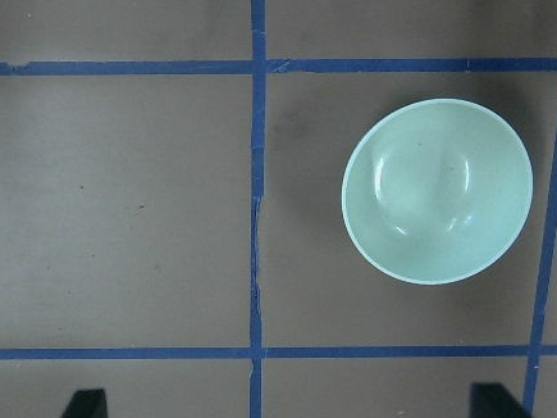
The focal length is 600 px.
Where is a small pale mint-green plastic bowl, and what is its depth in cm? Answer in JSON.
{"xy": [438, 178], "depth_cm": 46.5}
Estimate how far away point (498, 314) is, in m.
0.498
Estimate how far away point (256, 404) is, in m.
0.516
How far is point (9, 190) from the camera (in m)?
0.472
